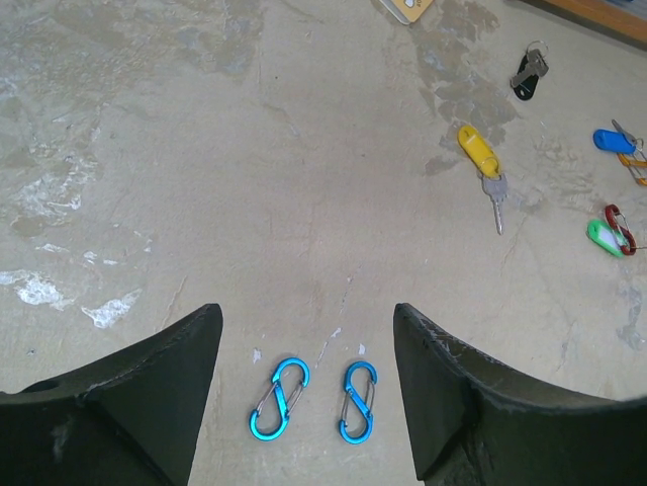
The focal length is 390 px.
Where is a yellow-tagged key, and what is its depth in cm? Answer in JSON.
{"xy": [470, 139], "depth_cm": 31.7}
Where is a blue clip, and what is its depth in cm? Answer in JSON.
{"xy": [286, 405], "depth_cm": 24.3}
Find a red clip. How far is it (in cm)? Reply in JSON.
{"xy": [612, 212], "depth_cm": 36.0}
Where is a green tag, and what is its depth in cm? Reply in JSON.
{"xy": [610, 238], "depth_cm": 35.8}
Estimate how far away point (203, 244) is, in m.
0.241
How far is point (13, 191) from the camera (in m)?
0.210
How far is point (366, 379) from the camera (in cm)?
26.5
